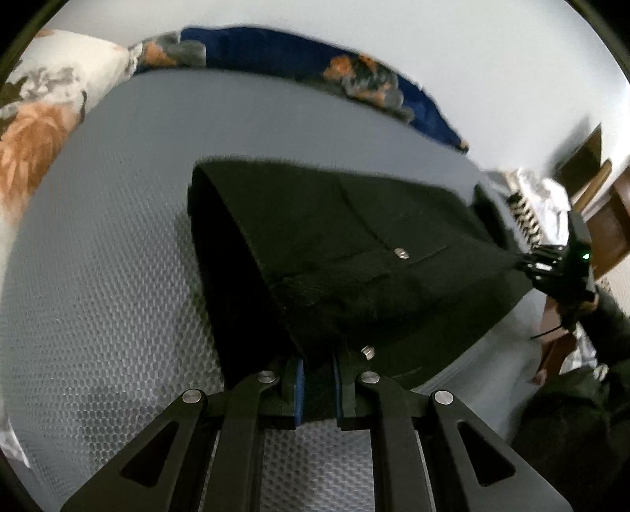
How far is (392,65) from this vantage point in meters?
0.452

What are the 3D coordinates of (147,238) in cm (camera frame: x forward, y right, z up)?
(16.2, -13.5, 2.3)

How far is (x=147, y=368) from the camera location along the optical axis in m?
0.124

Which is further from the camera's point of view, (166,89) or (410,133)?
(410,133)

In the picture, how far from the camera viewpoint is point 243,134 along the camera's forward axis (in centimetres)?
26.1

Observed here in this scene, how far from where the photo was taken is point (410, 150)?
1.501ft

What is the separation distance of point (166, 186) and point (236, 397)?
0.203 m

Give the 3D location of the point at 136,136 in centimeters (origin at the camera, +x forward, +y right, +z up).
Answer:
(19.5, -20.6, 15.1)

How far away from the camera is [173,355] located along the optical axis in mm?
137

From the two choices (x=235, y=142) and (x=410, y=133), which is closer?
(x=235, y=142)

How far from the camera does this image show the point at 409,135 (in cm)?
50.7

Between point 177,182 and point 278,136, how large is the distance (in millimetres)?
154

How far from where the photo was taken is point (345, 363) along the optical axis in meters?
0.086

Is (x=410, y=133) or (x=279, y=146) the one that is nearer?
(x=279, y=146)

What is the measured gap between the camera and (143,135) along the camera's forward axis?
0.652ft

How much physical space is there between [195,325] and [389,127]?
0.542m

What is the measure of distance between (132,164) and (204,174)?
122 mm
